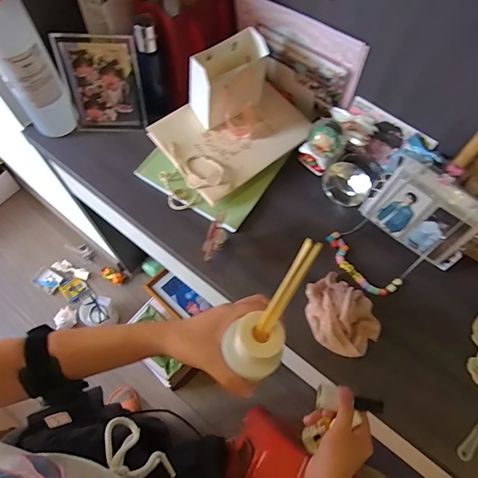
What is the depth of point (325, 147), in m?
0.616
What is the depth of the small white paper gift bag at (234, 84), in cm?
62.6
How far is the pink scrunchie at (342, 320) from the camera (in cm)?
56.2
